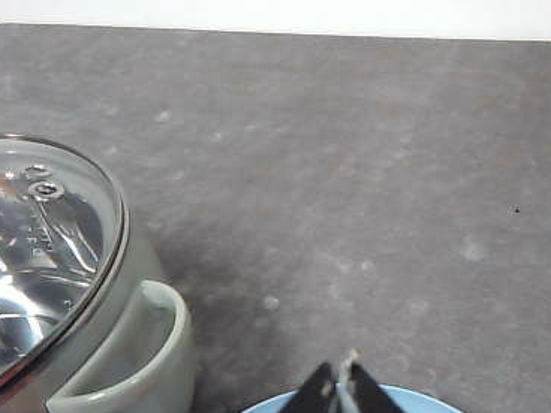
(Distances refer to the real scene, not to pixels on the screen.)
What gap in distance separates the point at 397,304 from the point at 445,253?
58 mm

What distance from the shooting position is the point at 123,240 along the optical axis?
0.324 m

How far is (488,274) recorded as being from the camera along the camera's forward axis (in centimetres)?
44.2

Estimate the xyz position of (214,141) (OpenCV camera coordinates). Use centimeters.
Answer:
(-5.6, -6.1, 65.0)

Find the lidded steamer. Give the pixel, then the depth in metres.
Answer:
[75, 388], 0.277 metres

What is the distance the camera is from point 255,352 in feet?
1.404

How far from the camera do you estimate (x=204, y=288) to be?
486 millimetres

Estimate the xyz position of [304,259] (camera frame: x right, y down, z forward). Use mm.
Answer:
(21, 39, 491)

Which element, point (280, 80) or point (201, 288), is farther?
point (280, 80)

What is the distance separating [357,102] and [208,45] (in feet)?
0.820

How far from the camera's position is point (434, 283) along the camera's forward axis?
0.445 m

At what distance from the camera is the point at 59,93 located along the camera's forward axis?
31.33 inches

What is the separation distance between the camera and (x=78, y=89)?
79.4 centimetres

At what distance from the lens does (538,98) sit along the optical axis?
0.605 m

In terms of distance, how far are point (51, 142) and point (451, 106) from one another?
1.207 feet

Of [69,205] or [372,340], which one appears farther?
[372,340]

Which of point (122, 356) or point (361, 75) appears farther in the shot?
point (361, 75)

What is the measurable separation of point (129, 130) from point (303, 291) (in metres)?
0.310
